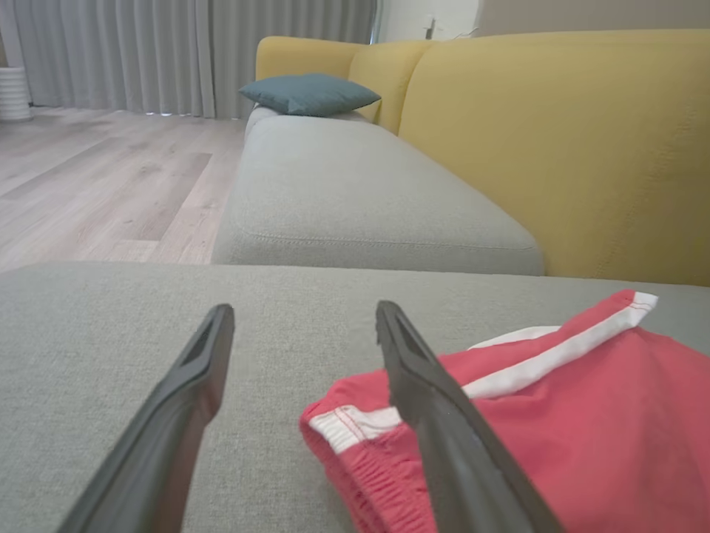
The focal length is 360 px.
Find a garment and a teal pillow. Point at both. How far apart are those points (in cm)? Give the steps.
Garment: at (569, 437), depth ≈ 18.0 cm
Teal pillow: at (308, 94), depth ≈ 149.8 cm
Gap across the image ≈ 87.3 cm
Depth gap = 149.8 - 18.0 = 131.8 cm
Distance = sqrt(gap across the image^2 + depth gap^2) = sqrt(87.3^2 + 131.8^2) = 158.1 cm
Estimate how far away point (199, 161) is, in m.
2.091
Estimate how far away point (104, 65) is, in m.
3.127
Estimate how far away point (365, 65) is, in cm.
200.5
